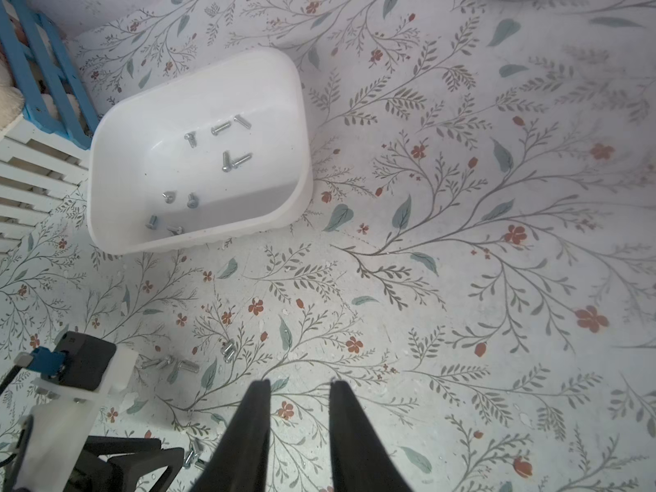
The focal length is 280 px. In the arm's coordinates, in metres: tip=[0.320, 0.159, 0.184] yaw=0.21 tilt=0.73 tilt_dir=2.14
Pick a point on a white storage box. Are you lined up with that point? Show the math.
White storage box: pixel (130, 141)
Where the gripper would land if it went straight down: (357, 339)
Gap right in the image ~ -0.261 m
Gap up in the image ~ 0.212 m
Image right, in the arm's axes = (cos(yaw), sin(yaw)) = (cos(0.21), sin(0.21)) = (0.978, 0.208)
Image up, in the arm's axes = (-sin(yaw), cos(yaw)) = (-0.208, 0.978)
Move = gap right * image right + gap up * image up = -0.261 * (0.978, 0.208) + 0.212 * (-0.208, 0.978) = (-0.299, 0.153) m
New position = tip + move = (0.320, 0.159) + (-0.299, 0.153) = (0.021, 0.312) m
Length of the move = sqrt((-0.299)**2 + 0.153**2) = 0.336 m
Lined up (within 0.02 m)? 0.336 >= 0.02, so no
